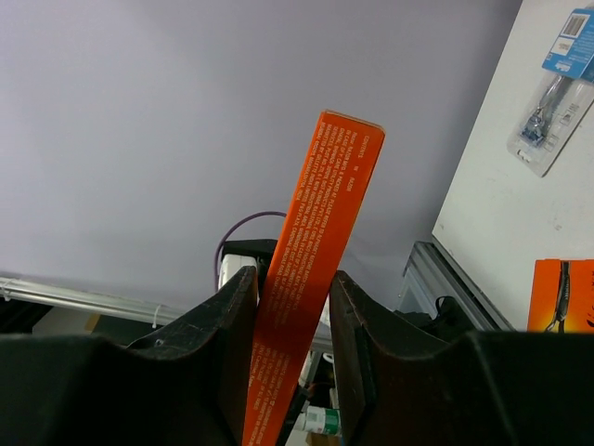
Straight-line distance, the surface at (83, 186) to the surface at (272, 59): 45 cm.
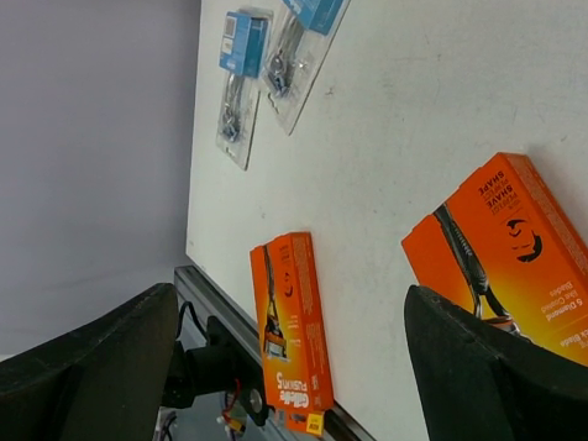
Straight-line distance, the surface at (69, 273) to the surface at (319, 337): 53 cm.
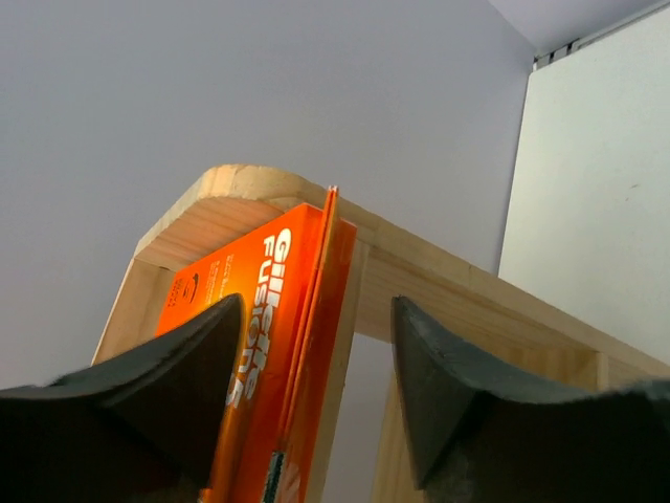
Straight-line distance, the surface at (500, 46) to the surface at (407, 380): 72 cm.
